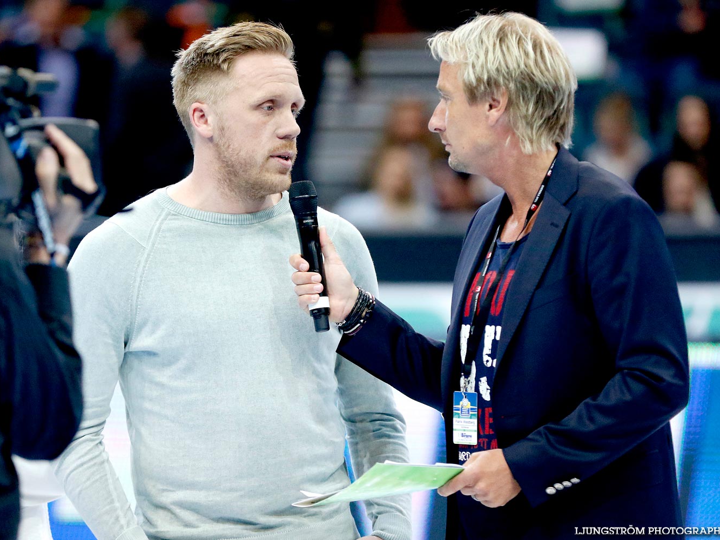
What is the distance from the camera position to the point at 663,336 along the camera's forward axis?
3543 millimetres

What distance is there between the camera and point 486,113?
13.4ft

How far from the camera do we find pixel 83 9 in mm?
14710

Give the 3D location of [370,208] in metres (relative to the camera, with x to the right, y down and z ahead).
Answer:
(0.07, -0.41, 11.59)

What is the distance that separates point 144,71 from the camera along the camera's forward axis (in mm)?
11135

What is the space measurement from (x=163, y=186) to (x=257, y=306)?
684 cm

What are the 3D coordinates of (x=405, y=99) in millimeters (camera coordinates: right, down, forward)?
(354, -1318, 13517)

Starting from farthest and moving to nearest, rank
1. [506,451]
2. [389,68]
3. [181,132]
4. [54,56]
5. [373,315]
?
[389,68] > [54,56] > [181,132] > [373,315] > [506,451]

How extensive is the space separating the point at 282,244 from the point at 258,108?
13.3 inches

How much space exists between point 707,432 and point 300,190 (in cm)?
252

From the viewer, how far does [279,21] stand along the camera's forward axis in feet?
39.2

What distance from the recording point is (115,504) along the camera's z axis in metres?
3.87

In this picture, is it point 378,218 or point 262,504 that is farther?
point 378,218

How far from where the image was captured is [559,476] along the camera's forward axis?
3619mm

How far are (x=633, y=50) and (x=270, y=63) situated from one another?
34.4ft

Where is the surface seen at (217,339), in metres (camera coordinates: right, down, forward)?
(-0.32, 0.16, 3.93)

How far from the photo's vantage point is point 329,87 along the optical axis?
1509cm

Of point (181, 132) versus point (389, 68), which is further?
point (389, 68)

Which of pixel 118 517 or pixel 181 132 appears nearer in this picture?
pixel 118 517

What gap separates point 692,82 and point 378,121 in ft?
9.10

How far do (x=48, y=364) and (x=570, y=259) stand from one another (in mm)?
1351

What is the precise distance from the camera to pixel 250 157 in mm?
4112

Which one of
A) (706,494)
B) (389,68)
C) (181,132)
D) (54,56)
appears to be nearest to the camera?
(706,494)
